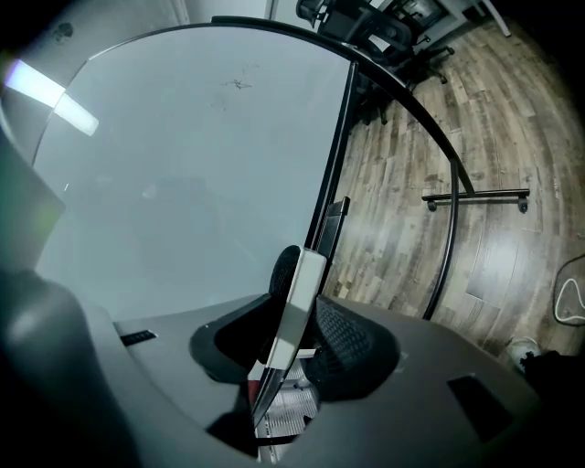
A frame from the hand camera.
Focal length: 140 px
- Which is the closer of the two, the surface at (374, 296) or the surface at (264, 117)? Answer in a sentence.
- The nearer one is the surface at (264, 117).
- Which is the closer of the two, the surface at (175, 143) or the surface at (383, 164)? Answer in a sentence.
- The nearer one is the surface at (175, 143).
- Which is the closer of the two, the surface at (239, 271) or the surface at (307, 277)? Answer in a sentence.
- The nearer one is the surface at (307, 277).
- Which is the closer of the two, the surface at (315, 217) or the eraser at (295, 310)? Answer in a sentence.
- The nearer one is the eraser at (295, 310).
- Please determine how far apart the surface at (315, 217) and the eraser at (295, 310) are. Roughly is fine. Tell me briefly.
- 96 mm
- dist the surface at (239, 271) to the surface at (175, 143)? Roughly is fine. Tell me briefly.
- 154 mm
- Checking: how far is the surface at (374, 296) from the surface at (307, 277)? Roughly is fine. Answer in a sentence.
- They're about 982 mm apart.
